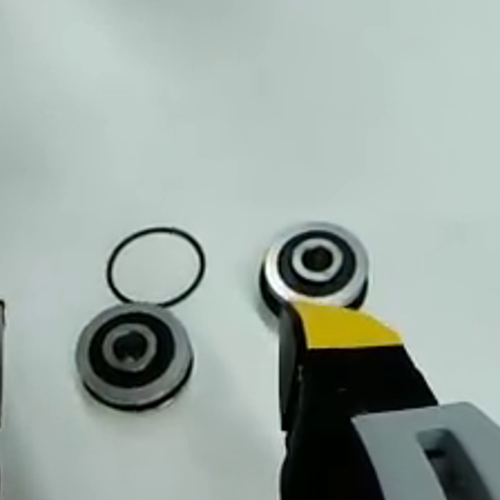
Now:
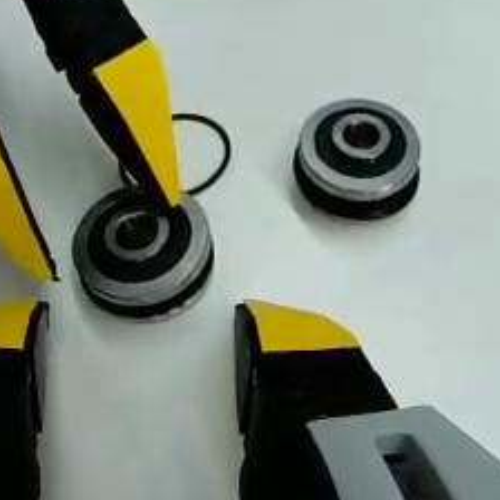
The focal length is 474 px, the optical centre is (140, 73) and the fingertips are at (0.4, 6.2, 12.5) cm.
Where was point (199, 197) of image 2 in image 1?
[177, 309]
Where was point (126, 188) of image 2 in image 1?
[118, 305]
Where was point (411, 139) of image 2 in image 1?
[361, 257]
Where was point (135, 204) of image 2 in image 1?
[127, 321]
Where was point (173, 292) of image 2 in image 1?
[162, 393]
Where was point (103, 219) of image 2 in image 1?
[101, 333]
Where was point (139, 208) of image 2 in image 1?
[131, 325]
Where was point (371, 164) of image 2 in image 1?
[325, 284]
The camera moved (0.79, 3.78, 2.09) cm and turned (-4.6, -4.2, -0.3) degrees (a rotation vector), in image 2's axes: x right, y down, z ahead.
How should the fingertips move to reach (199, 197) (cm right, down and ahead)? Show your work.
In image 1: (177, 309)
Lens distortion: too large to triangulate
Estimated depth ~ 16.2 cm
Right of the camera ~ 2.1 cm
Down from the camera ~ 4.4 cm
Offset = (right, down, depth) - fingertips = (2.1, 4.4, 16.2) - (0.4, 6.2, 12.5) = (1.7, -1.8, 3.7) cm
Between the fingers? no
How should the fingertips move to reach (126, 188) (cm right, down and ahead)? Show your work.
In image 1: (118, 305)
Lens distortion: too large to triangulate
Estimated depth ~ 15.0 cm
Right of the camera = (x - centre x) * depth / focal length = (126 - 140) * 15.0 / 474 = -0.4 cm
Down from the camera = (y - centre y) * depth / focal length = (188 - 73) * 15.0 / 474 = 3.6 cm
Offset = (right, down, depth) - fingertips = (-0.4, 3.6, 15.0) - (0.4, 6.2, 12.5) = (-0.8, -2.6, 2.5) cm
Between the fingers? no
